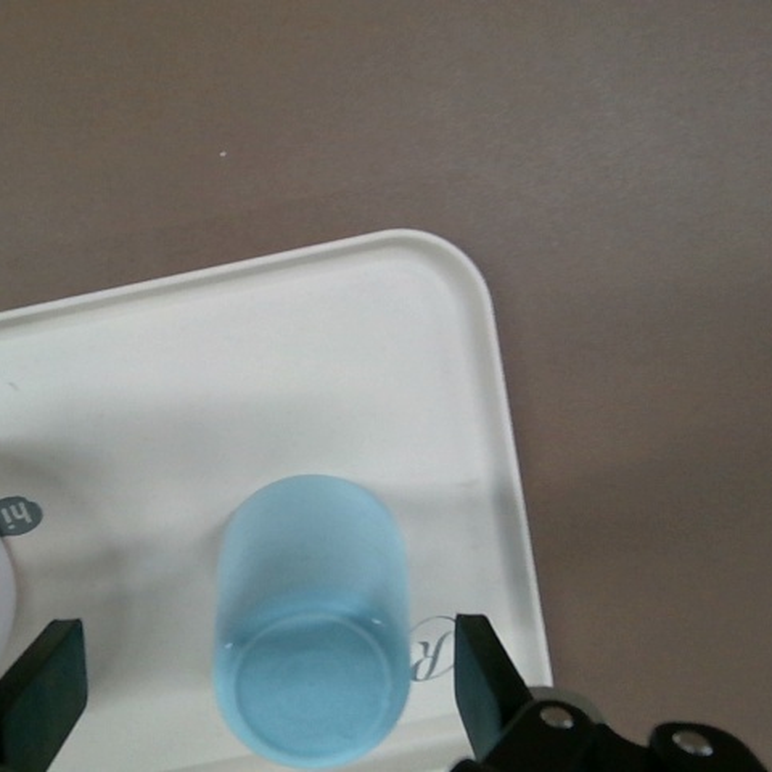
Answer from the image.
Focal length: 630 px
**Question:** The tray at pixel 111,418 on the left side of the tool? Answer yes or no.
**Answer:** Yes

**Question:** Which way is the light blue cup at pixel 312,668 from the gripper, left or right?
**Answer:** Relative to the gripper, the light blue cup at pixel 312,668 is on the right.

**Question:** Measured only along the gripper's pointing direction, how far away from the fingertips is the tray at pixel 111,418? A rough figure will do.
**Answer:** The forward distance from the fingertips along the gripper's axis to the tray at pixel 111,418 is 8 cm.

